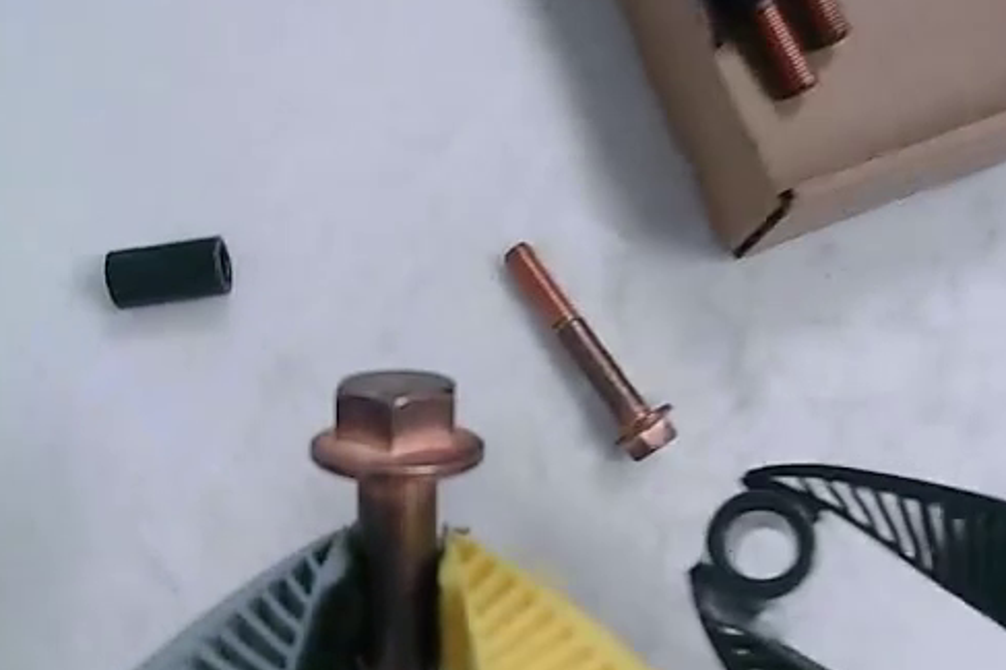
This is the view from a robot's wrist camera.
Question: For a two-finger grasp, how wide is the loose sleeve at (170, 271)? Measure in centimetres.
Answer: 1.7cm.

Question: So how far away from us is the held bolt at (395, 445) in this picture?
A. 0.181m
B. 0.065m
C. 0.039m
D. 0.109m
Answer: D

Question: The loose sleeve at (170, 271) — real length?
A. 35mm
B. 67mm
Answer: A

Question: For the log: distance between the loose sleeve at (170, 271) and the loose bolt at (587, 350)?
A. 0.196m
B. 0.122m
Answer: B

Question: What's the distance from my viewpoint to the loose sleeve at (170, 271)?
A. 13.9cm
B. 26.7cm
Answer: B

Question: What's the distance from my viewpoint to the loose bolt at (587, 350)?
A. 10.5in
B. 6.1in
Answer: A

